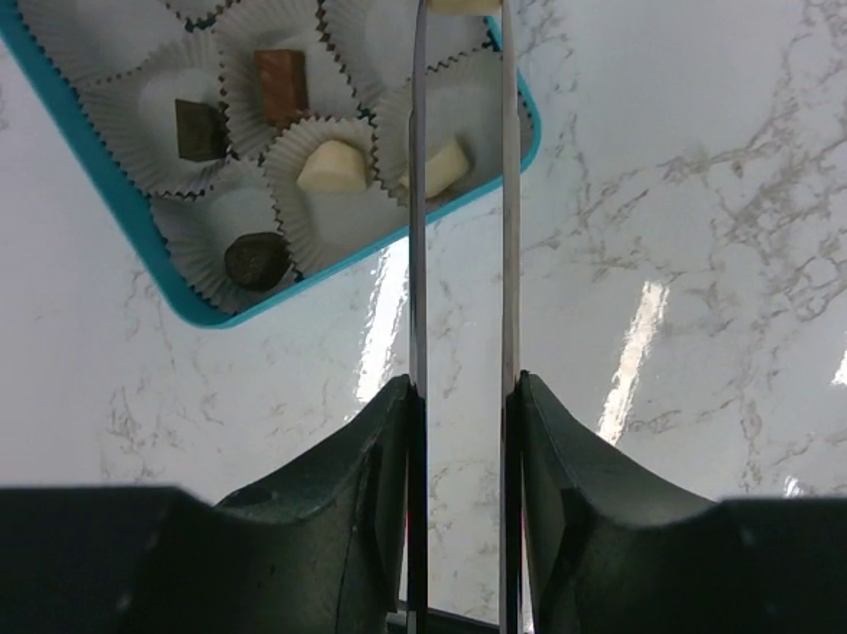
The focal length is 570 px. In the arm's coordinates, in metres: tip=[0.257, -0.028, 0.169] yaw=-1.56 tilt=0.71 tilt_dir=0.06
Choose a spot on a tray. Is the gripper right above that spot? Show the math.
Tray: at (126, 201)
Spot straight below the gripper: (479, 304)
Offset right in the image ≈ -0.162 m
Offset up in the image ≈ 0.054 m
Image right, in the arm's axes = (cos(yaw), sin(yaw)) = (cos(-1.56), sin(-1.56)) = (0.011, -1.000)
Image up, in the arm's axes = (-sin(yaw), cos(yaw)) = (1.000, 0.011)
Move = offset right · image right + offset up · image up = -0.162 · (0.011, -1.000) + 0.054 · (1.000, 0.011) = (0.052, 0.163) m
New position = tip + move = (0.257, -0.028) + (0.052, 0.163) = (0.309, 0.135) m
Length of the move = √(0.052² + 0.163²) = 0.171 m
Lined up (within 0.02 m)? 0.171 ≥ 0.02, so no
